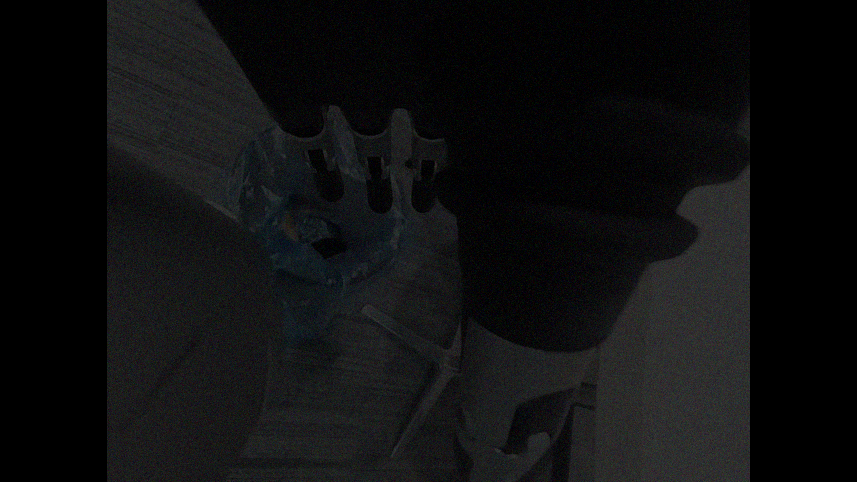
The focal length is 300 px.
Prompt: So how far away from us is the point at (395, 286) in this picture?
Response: 685 mm

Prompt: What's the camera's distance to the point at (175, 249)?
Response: 119 mm

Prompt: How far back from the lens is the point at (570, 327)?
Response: 65 mm

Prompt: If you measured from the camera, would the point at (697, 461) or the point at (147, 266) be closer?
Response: the point at (147, 266)

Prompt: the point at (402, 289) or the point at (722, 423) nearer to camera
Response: the point at (722, 423)

